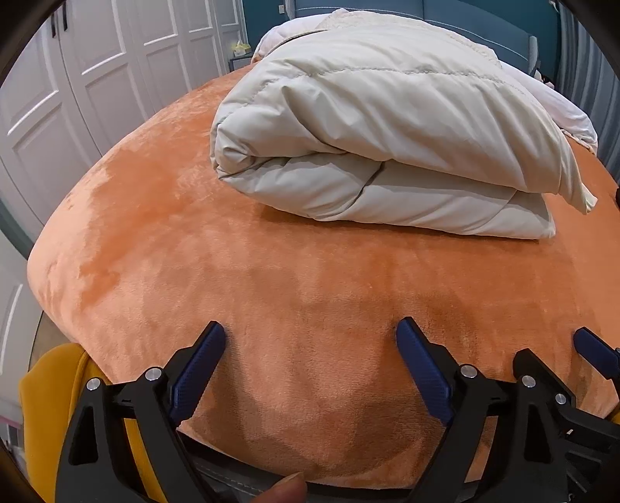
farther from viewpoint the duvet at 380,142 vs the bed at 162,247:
The bed.
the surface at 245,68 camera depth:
63.5 cm.
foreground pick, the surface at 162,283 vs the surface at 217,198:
The surface at 162,283.
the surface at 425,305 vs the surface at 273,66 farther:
The surface at 425,305.
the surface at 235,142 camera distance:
9.7 cm.
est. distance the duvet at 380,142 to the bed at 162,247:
15.6 cm.
